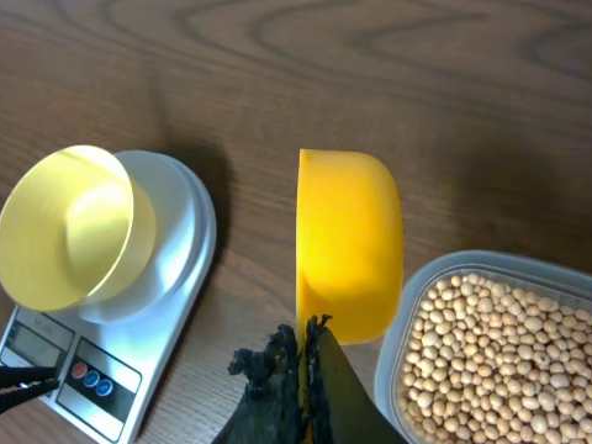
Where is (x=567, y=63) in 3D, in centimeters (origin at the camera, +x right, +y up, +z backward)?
(20.2, 11.8, -29.7)

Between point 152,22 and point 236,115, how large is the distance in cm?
16.7

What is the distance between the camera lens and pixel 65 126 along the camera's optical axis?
16.31 inches

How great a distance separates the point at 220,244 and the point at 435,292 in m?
0.18

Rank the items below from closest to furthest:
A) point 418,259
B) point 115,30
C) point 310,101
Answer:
point 418,259, point 310,101, point 115,30

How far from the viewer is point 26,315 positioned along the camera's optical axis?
33.5 centimetres

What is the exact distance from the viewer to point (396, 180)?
1.004ft

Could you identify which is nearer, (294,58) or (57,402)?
(57,402)

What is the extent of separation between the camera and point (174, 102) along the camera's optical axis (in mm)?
385

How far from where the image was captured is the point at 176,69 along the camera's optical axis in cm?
39.6

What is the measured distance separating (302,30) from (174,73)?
133 millimetres

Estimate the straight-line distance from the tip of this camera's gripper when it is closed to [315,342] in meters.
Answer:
0.01

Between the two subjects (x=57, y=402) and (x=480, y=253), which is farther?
(x=57, y=402)

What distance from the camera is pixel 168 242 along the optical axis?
29.7cm

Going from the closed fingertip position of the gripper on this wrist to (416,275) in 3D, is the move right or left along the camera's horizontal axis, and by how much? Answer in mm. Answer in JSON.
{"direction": "right", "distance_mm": 66}

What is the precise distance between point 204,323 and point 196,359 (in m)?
0.03

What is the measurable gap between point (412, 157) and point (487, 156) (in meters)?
0.05

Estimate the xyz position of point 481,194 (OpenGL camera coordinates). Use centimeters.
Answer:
(13.3, 2.0, -28.7)

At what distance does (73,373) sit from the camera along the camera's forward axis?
12.25 inches

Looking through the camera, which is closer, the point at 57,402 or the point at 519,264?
the point at 519,264

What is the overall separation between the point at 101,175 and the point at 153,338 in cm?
13.3

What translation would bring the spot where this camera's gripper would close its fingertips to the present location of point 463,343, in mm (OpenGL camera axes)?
(93, -32, -124)

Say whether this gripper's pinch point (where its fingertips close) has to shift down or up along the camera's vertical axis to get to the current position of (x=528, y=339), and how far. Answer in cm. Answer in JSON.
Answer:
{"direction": "down", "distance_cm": 2.8}

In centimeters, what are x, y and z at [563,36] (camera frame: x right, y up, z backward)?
(20.4, 14.1, -30.5)

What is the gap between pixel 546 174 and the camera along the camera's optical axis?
0.28 m

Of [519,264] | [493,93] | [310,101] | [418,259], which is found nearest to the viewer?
[519,264]

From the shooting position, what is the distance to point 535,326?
0.697 ft
